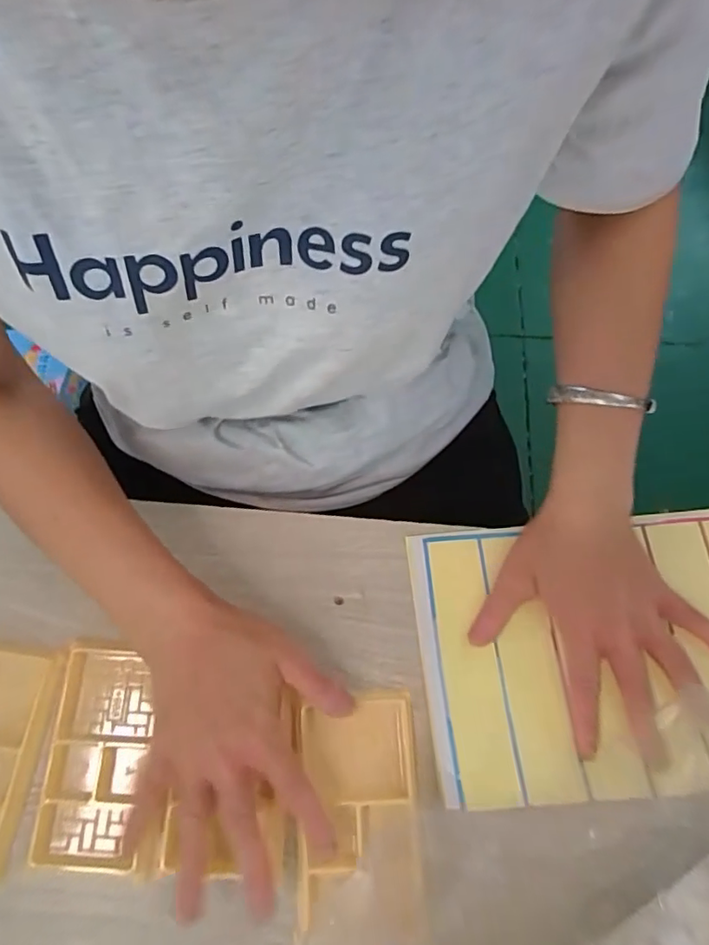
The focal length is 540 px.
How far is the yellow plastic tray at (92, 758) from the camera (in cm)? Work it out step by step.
Edges: (114, 646), (92, 871)
True size ≈ 15.0 cm
Apparent size = √((114 − 92)² + (871 − 646)²) = 226 px
Depth = focal length × true size ÷ apparent size = 540 × 15.0 ÷ 226 = 35.8 cm
